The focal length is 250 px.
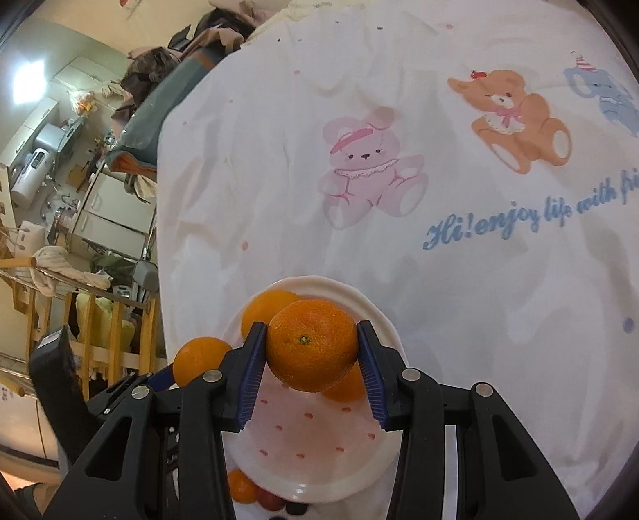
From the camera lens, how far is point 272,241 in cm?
26.3

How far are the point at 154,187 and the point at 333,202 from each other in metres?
0.710

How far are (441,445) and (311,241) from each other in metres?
0.209

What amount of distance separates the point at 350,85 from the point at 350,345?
12.55 inches

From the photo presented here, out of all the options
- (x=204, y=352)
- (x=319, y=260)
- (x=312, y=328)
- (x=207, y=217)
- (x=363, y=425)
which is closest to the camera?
(x=312, y=328)

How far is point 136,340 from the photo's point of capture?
1.428 m

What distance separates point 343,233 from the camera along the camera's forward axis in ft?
0.736

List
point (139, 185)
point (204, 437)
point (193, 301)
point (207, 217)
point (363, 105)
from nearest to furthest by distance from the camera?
point (204, 437) < point (363, 105) < point (193, 301) < point (207, 217) < point (139, 185)

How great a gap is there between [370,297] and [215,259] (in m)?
0.215

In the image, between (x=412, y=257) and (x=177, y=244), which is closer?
(x=412, y=257)

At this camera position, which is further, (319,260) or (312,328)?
(319,260)

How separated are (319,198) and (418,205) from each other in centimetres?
10.2

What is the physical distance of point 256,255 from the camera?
268mm

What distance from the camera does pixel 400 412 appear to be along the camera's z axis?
6.3cm

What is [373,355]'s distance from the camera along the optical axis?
8.8cm

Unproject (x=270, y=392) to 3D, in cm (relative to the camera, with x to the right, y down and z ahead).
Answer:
(-4.6, 12.8, 21.7)

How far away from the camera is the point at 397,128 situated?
0.221 m

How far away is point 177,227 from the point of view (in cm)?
35.8

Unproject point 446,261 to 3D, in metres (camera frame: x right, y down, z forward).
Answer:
(0.088, 0.001, 0.158)

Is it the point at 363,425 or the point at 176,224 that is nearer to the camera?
the point at 363,425

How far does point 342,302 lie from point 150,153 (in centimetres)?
44.2

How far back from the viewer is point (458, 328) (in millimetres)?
143

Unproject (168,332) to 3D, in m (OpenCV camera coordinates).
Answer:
(-0.243, 0.117, 0.343)
